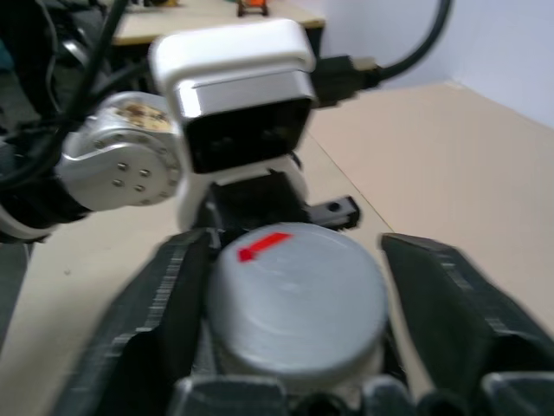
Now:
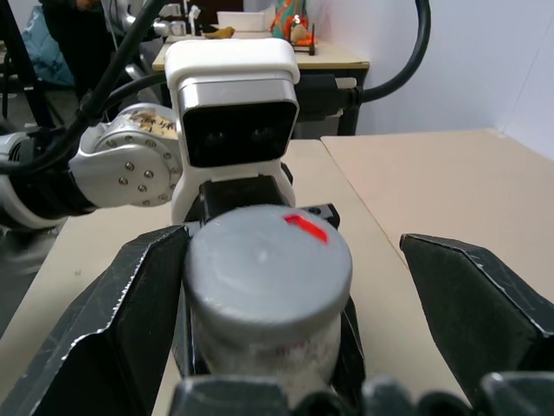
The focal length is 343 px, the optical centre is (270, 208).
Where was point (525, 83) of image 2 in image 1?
[479, 33]
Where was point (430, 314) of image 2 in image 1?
on the gripper
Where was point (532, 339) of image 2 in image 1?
on the gripper
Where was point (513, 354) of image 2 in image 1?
on the gripper
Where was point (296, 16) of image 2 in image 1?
out of view
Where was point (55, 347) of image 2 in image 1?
on the gripper
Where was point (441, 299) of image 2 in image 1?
on the gripper
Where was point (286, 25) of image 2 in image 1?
out of view
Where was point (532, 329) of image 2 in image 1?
on the gripper
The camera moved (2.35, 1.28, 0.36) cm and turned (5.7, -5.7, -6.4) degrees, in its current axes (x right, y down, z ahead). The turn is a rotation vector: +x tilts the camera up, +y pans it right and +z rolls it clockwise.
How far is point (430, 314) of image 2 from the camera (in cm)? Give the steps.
Same point in image 1: it moves with the camera, so can't triangulate
Depth: about 8.8 cm
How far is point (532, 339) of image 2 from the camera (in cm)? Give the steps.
Same point in image 1: it moves with the camera, so can't triangulate
Depth: about 5.8 cm
